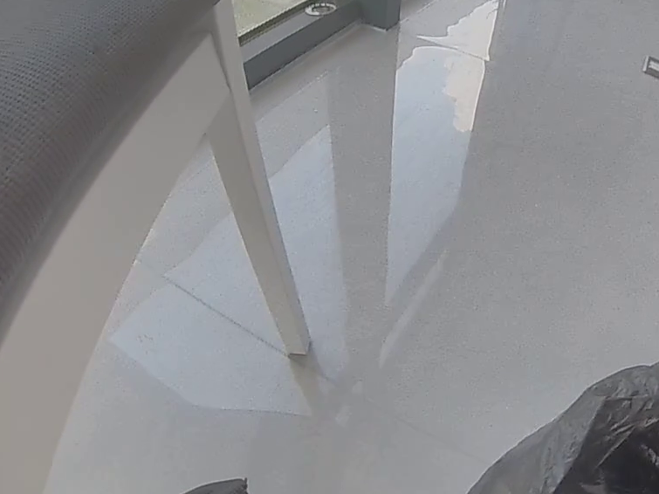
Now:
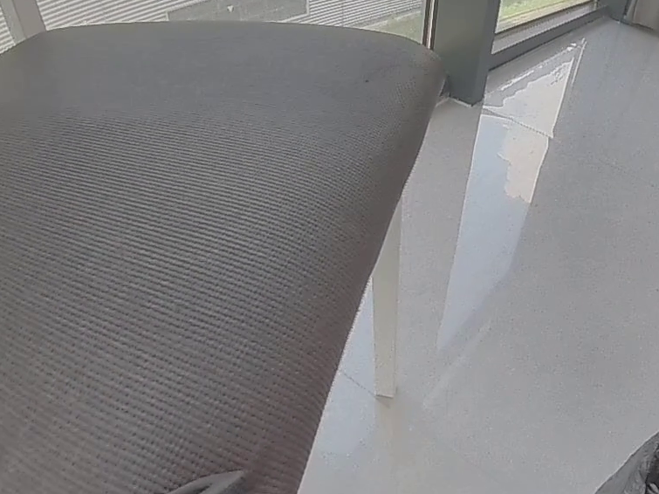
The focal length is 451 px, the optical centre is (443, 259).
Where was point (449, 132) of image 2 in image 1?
[363, 59]
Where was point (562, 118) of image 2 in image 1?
[486, 36]
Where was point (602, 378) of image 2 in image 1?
[539, 308]
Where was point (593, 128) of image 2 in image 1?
[520, 44]
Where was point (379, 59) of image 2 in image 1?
out of view
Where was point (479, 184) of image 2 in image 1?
[395, 112]
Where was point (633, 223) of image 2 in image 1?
[566, 139]
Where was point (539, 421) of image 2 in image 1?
[472, 363]
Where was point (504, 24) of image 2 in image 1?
out of view
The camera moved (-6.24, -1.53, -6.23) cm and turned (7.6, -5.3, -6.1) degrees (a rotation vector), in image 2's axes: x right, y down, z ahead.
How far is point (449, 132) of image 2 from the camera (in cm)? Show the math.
In image 1: (363, 59)
Lens distortion: too large to triangulate
Depth by eye ≈ 105.6 cm
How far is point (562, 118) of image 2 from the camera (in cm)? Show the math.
In image 1: (486, 36)
Lens distortion: too large to triangulate
Depth by eye ≈ 118.6 cm
